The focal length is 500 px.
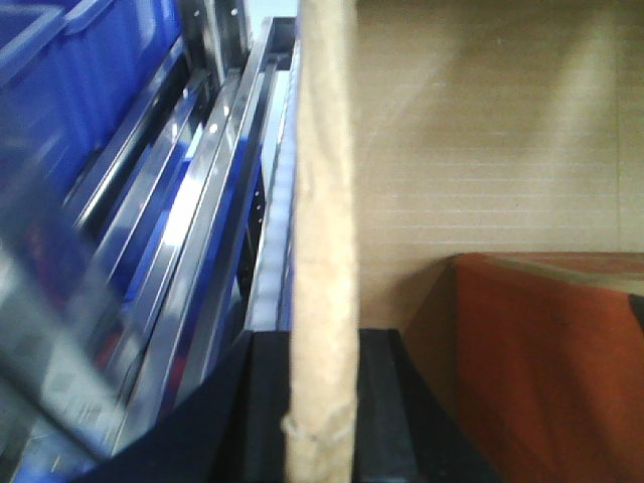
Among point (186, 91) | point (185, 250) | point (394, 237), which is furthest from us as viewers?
point (186, 91)

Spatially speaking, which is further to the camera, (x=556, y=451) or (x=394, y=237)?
(x=394, y=237)

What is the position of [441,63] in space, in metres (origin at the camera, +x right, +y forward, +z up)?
(0.069, 0.262, 0.081)

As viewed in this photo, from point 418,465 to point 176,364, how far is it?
38.7cm

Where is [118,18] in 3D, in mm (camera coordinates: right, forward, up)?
(-249, 652, 259)

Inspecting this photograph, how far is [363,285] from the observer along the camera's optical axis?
0.269 meters

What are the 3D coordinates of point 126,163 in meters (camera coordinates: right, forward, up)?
(-0.230, 0.625, 0.068)

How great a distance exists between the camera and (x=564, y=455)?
199 millimetres

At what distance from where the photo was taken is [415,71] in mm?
264

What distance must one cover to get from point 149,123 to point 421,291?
54.5 cm

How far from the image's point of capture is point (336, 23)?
3.22 inches

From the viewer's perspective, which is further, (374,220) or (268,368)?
(374,220)

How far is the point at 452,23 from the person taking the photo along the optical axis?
26.2cm

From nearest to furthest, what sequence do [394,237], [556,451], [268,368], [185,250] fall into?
[268,368] → [556,451] → [394,237] → [185,250]

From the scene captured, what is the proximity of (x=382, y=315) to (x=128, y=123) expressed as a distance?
1.707 ft

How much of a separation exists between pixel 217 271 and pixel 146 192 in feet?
0.485

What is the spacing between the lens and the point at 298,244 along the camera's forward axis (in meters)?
0.079

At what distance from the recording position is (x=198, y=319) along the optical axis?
18.50 inches

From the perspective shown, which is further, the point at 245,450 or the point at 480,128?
the point at 480,128

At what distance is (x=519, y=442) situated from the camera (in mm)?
236

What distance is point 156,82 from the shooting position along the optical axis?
765 millimetres

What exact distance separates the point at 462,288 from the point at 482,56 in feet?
0.395

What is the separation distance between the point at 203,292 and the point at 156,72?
442mm
